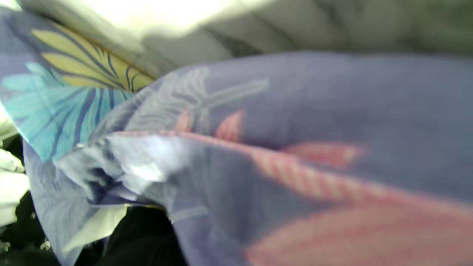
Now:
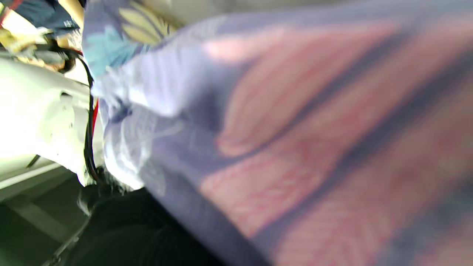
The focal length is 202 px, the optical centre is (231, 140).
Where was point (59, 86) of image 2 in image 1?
out of view
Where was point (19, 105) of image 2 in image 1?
out of view
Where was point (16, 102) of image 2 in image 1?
out of view
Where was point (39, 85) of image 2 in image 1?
out of view
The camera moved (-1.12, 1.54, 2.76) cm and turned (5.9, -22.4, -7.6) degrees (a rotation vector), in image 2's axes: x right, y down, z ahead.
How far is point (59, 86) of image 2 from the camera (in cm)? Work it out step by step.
In image 1: out of view, so can't triangulate
Depth ≈ 28.1 cm
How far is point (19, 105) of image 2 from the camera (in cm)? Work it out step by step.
In image 1: out of view, so can't triangulate
Depth ≈ 26.3 cm
